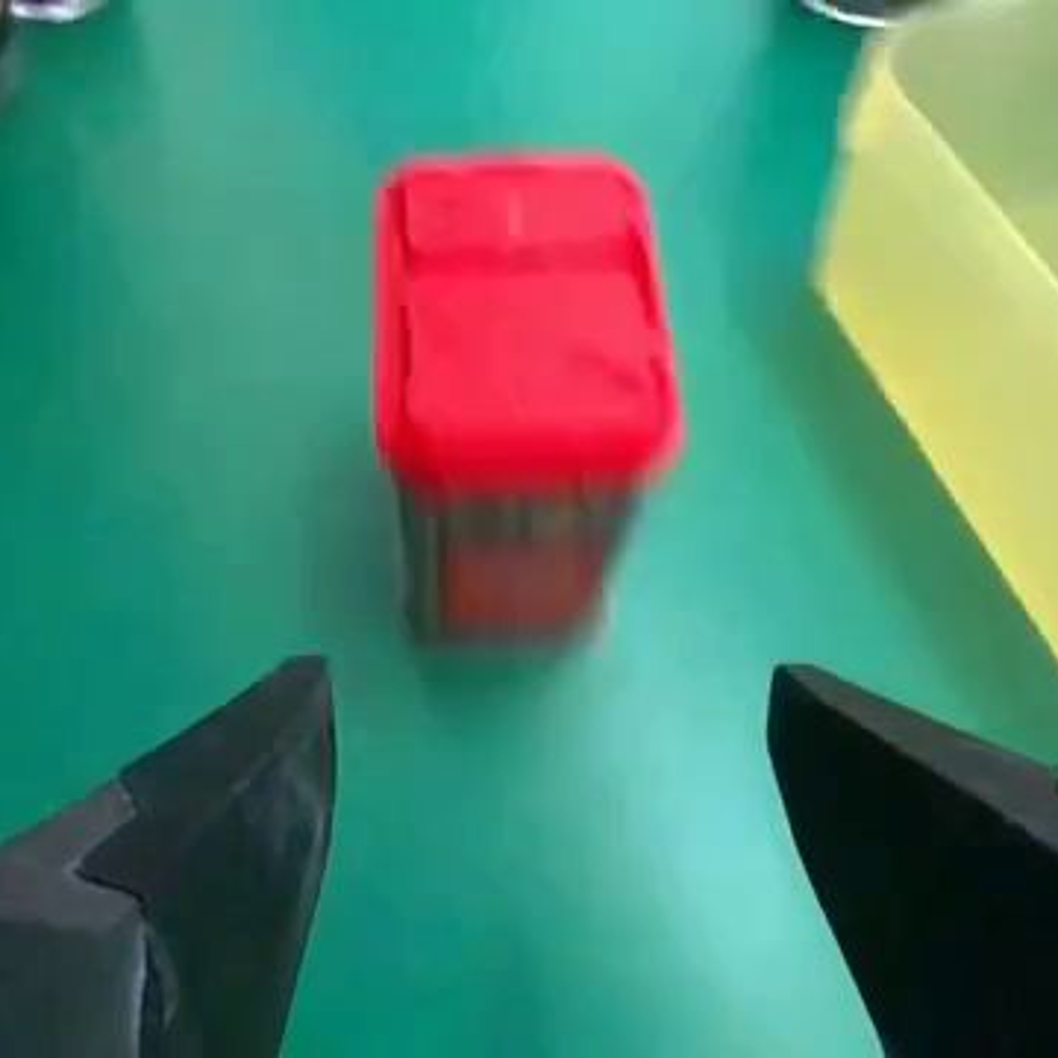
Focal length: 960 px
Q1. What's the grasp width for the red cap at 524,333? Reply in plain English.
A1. The span of the red cap at 524,333 from edge to edge is 1.6 in.

